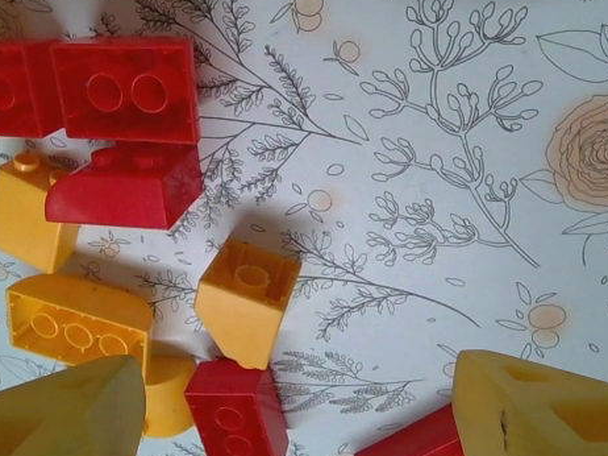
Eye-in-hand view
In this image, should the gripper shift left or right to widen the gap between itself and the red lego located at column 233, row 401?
right

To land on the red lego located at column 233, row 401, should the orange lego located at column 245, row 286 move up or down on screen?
down

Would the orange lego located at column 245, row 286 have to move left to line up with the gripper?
no

